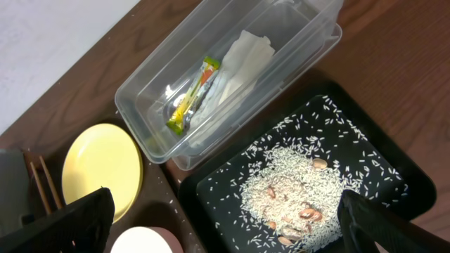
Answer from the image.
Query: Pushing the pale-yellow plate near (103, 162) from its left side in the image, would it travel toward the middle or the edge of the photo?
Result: the middle
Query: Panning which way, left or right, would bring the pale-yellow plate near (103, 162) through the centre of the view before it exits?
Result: left
